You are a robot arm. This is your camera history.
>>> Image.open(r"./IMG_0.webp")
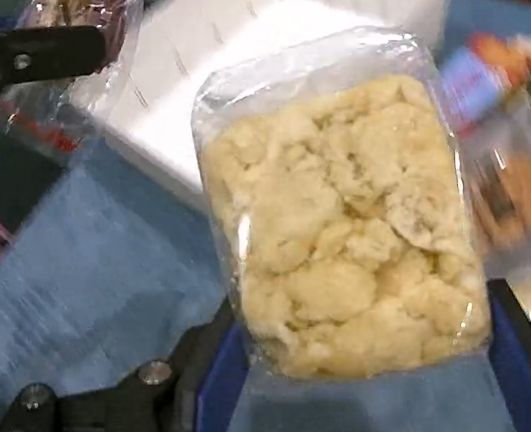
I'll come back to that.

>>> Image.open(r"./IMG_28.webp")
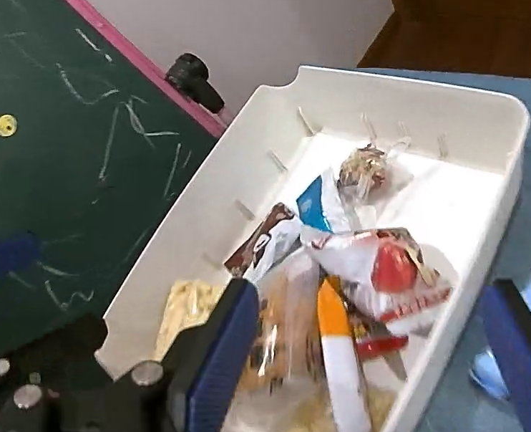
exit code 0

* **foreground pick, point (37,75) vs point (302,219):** Point (302,219)
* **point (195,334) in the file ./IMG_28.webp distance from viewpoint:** 3.9 in
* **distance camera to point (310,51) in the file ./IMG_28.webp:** 48.2 in
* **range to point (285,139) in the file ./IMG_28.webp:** 17.3 in
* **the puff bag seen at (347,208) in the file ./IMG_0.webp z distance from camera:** 3.8 in
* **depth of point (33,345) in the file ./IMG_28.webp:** 5.5 in
